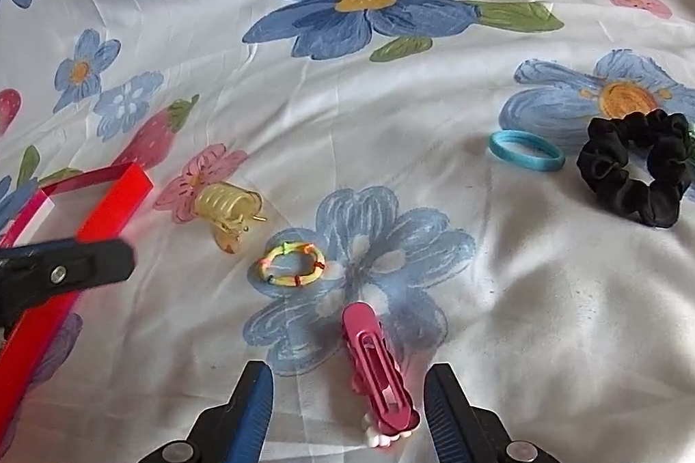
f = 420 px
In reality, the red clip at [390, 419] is 0.7 in wide.
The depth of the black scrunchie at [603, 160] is 6.5 in.
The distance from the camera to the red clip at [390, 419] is 5.5 in.
